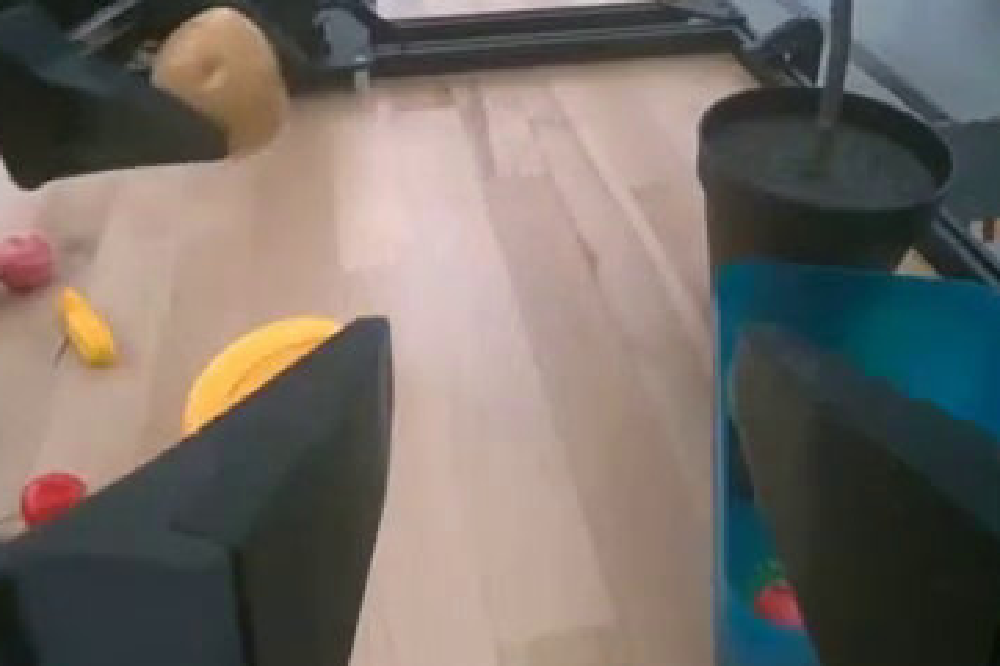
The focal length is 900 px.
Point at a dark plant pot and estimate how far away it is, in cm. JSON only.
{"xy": [799, 214], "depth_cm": 39.9}
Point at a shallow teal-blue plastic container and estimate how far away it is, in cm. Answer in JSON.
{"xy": [935, 333], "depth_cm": 41.1}
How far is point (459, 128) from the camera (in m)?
0.659
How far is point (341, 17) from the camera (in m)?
0.751
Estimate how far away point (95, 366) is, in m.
0.453
